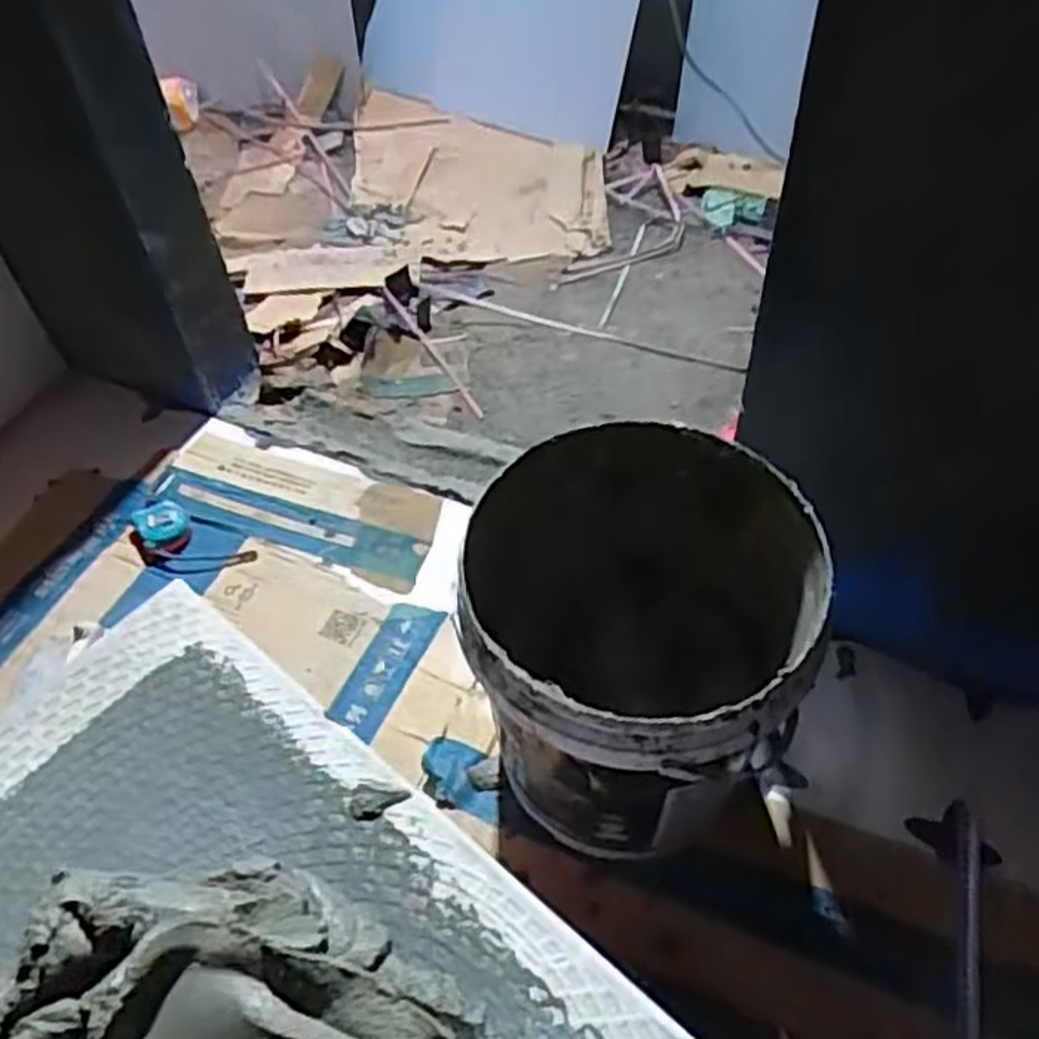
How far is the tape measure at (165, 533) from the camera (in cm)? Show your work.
Edge pixels: (132, 529), (192, 529)
Physical size: about 8.1 cm
Apparent size = 192 - 132 = 60 px
Focal length: about 910 px
Depth = focal length * physical size / apparent size = 910 * 8.1 / 60 = 122.8 cm
